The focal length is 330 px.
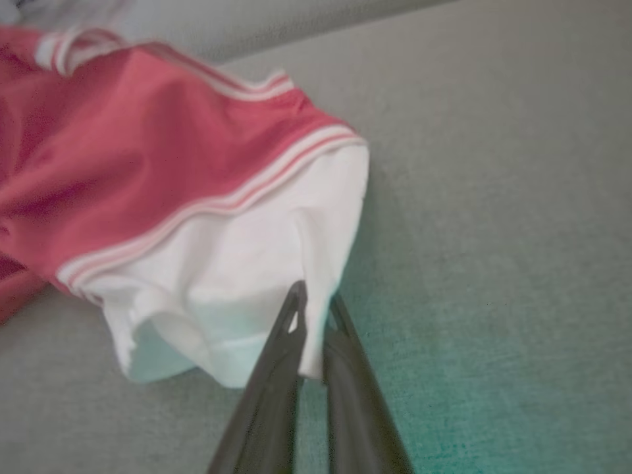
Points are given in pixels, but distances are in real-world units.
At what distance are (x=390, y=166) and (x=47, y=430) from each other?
0.199 meters

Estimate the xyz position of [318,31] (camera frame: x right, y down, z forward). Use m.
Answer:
(0.003, -0.260, 0.428)

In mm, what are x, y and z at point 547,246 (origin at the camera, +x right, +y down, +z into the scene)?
(95, 4, 134)

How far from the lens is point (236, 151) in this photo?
0.547 feet

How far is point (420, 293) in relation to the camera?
131mm

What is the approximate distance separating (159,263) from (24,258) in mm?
66

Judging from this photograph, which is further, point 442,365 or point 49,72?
point 49,72

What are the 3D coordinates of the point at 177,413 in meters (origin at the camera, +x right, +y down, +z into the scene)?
(-0.054, 0.069, 0.120)

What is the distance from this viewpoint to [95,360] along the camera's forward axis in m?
0.137

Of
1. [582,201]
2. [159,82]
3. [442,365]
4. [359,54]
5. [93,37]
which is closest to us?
[442,365]

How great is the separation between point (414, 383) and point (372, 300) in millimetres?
35

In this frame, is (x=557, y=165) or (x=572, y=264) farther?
(x=557, y=165)

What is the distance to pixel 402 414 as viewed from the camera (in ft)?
0.357

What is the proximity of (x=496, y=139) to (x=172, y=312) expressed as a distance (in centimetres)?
17.3

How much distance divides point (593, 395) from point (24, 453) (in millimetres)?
220

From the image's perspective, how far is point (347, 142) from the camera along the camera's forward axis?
0.158 meters

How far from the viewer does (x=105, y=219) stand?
145mm

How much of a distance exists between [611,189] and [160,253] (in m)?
0.200

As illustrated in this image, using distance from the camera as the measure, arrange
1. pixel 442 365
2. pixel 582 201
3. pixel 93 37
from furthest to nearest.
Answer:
pixel 93 37 → pixel 582 201 → pixel 442 365

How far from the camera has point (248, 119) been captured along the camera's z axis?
18.7cm

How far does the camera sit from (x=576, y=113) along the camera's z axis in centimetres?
17.4

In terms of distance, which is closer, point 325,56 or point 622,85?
point 622,85

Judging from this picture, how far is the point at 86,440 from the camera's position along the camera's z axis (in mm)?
120
